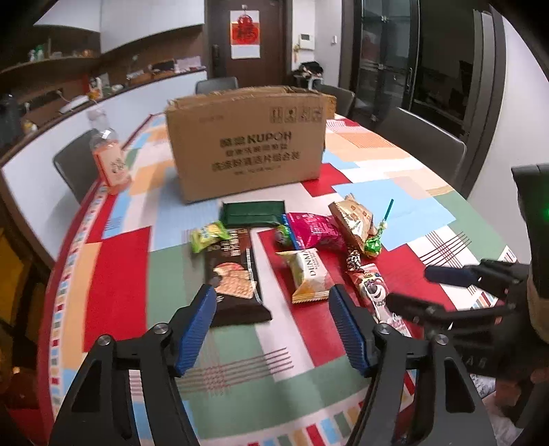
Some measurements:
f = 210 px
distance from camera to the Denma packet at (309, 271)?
That's 19.6cm.
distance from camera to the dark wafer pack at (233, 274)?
That's 20.8cm.
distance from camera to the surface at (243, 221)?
That's 27.8cm.
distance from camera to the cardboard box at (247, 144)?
That's 27.6cm.
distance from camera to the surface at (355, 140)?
That's 54.0cm.
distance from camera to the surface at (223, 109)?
That's 22.9cm.
